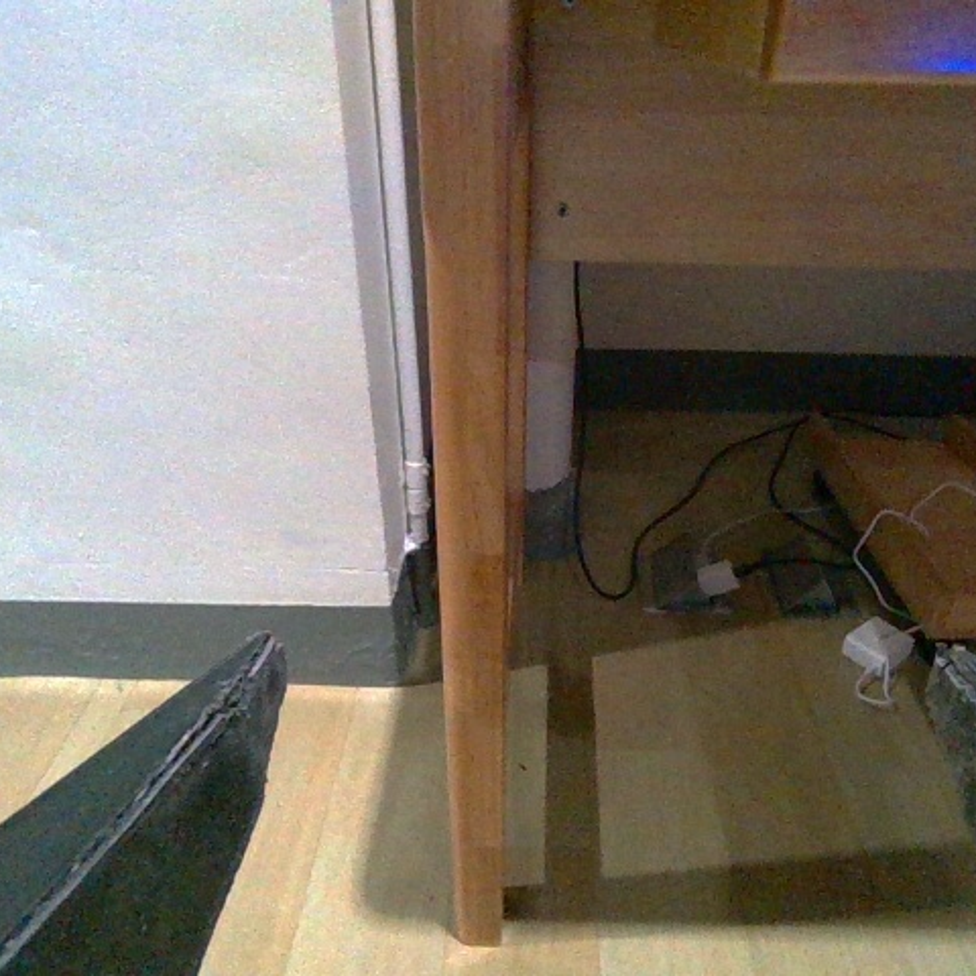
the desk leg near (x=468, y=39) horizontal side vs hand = left
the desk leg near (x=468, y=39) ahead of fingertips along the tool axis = 11 inches
